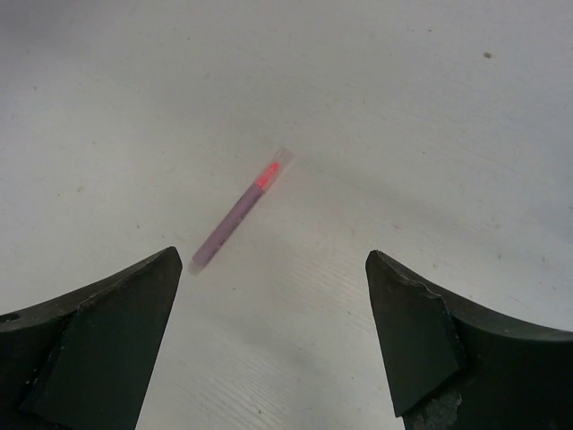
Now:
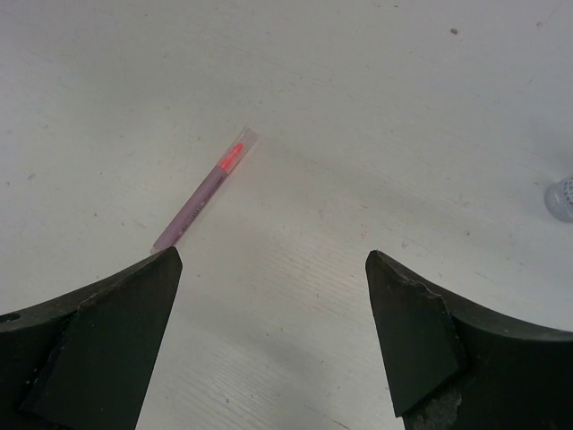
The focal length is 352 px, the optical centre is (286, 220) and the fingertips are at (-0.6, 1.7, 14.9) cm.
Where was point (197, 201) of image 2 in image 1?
[234, 217]
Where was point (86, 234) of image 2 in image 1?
[129, 245]
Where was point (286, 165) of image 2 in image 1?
[320, 184]
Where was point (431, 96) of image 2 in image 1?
[464, 119]
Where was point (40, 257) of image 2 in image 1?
[86, 266]
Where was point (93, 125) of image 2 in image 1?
[137, 142]
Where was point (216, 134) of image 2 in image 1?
[253, 153]
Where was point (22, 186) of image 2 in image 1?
[71, 198]
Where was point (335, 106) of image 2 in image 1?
[368, 127]
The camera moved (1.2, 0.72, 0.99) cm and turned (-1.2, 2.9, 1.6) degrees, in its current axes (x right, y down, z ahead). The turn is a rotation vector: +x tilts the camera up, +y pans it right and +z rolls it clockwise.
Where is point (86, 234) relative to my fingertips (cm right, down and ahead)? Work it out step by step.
In image 1: (129, 245)
Lens distortion: small
With the camera's turn undone = (129, 245) rotated by (1.2, -2.9, -1.6) degrees = (108, 243)
Parallax in x = 108 - 86 = 22 px
Pixels from centre = 108 - 286 = -178 px
Depth = (focal length × move right - pixels from centre × move ahead) / parallax = (352 × 1.2 - (-178) × 0.99) / 22 = (422.4 - (-176.22)) / 22 = 598.62 / 22 = 27.2 cm
Right of the camera ≈ -15.7 cm
Down from the camera ≈ 1.1 cm
Offset = (right, down, depth) - fingertips = (-15.7, 1.1, 27.2) - (-0.6, 1.7, 14.9) = (-15.1, -0.6, 12.3) cm
Would closing now pinch that exact spot? no
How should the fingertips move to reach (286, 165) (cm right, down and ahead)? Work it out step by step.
In image 1: (320, 184)
Lens distortion: small
With the camera's turn undone = (320, 184) rotated by (1.2, -2.9, -1.6) degrees = (301, 176)
Parallax in x = 301 - 286 = 15 px
Pixels from centre = 301 - 286 = 15 px
Depth = (focal length × move right - pixels from centre × move ahead) / parallax = (352 × 1.2 - 15 × 0.99) / 15 = (422.4 - 14.85) / 15 = 407.55 / 15 = 27.2 cm
Right of the camera = (x - centre x) × depth / focal length = (286 - 286) × 27.2 / 352 = 0.0 cm
Down from the camera = (y - centre y) × depth / focal length = (165 - 220) × 27.2 / 352 = -4.2 cm
Offset = (right, down, depth) - fingertips = (0.0, -4.2, 27.2) - (-0.6, 1.7, 14.9) = (0.6, -5.9, 12.3) cm
Would closing now pinch that exact spot? no
